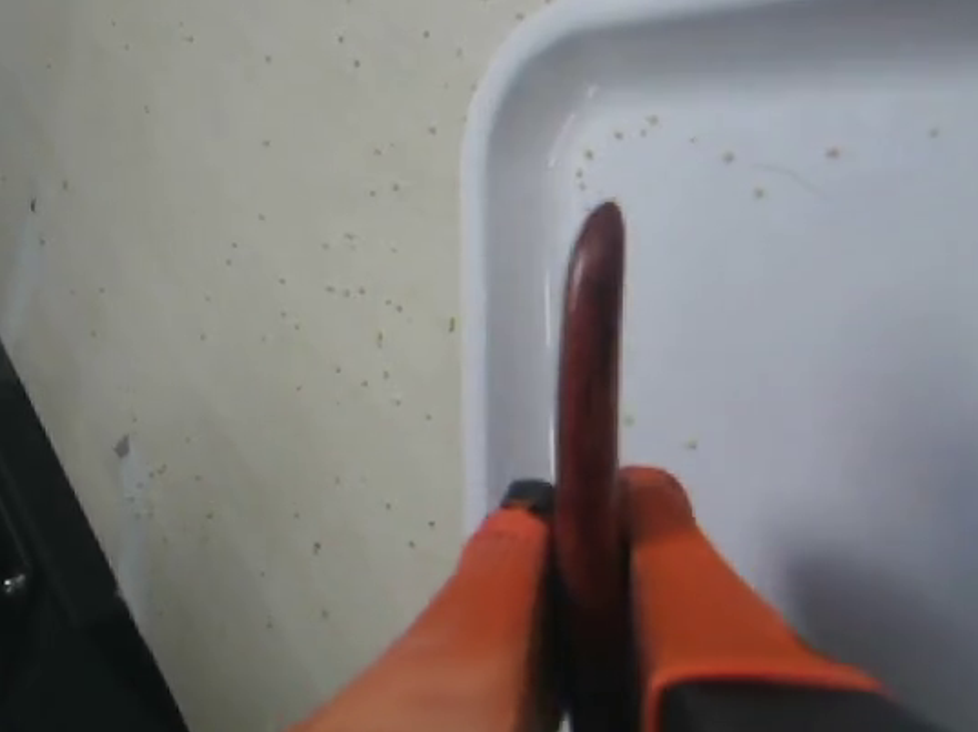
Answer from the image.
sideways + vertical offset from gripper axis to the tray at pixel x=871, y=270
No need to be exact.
Right: 5 cm, up: 3 cm.
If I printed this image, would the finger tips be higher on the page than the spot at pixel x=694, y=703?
Yes.
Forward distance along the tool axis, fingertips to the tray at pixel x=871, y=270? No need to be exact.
4 cm.
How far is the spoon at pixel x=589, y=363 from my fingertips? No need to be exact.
4 cm.
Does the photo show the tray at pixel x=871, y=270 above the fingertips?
Yes.
